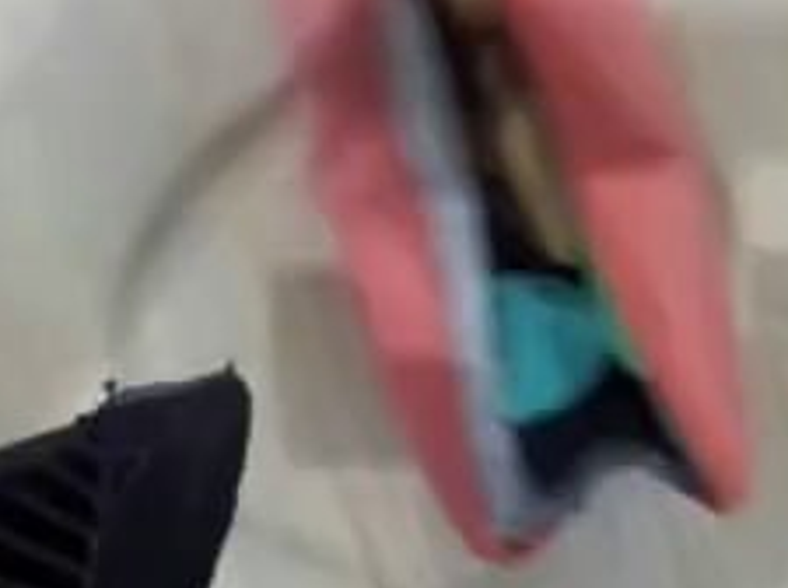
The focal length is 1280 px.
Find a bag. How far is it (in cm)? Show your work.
Pixel: (506, 162)
Endpoints: (314, 179), (664, 55)
Size in the image = √((664 − 314)² + (179 − 55)²) = 371 px
Real size ≈ 8.6 cm
Distance = focal length × real size ÷ size in the image = 1280 × 8.6 ÷ 371 = 29.7 cm
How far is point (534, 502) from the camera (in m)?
0.328
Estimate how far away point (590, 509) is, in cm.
39.3
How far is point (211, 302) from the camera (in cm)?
37.5
